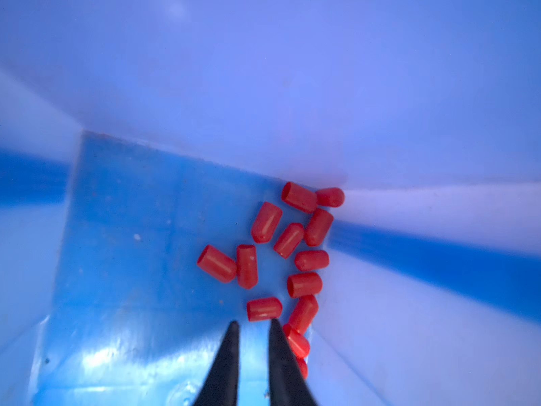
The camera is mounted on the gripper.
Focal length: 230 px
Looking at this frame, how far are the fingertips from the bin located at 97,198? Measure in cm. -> Roughly 8.7 centimeters.
